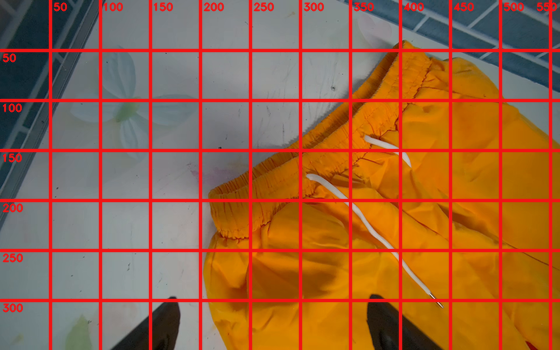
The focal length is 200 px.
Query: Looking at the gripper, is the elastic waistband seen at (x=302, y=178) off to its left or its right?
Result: right
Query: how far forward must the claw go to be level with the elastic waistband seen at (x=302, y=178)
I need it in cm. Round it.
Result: 12
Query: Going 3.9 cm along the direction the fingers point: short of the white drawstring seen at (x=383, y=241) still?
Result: yes
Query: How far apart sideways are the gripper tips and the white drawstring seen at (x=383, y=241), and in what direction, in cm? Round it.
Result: 12 to the right
